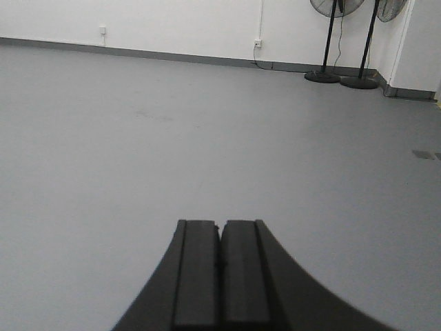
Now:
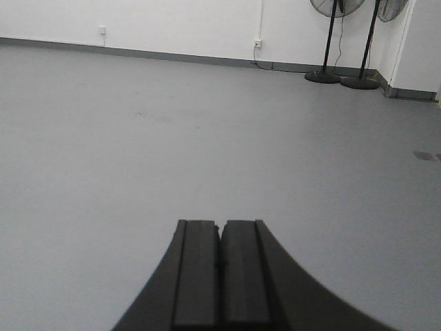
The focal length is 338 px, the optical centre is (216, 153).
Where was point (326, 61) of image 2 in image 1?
[326, 60]
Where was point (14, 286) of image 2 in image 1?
[17, 283]
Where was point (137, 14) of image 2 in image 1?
[137, 14]
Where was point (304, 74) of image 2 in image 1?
[304, 74]
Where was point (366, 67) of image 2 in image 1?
[366, 66]
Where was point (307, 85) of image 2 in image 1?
[307, 85]
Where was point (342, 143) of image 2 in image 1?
[341, 142]
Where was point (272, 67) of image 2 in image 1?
[272, 67]
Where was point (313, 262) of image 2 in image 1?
[312, 259]
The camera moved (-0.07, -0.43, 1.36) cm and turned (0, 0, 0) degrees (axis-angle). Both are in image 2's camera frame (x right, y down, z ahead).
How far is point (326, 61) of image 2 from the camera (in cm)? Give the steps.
Same point in image 1: (326, 60)
Lens distortion: small
Without the rotation = (326, 60) rotated by (0, 0, 0) degrees = (326, 60)
Shift in y = 60 - 61 = -1 px, too small to triangulate
Estimated depth ~ 369.6 cm
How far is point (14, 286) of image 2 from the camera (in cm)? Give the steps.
Same point in image 1: (17, 283)
Lens distortion: small
Without the rotation = (17, 283) rotated by (0, 0, 0) degrees = (17, 283)
Shift in x = 17 - 14 = 3 px, too small to triangulate
Estimated depth ~ 115.2 cm
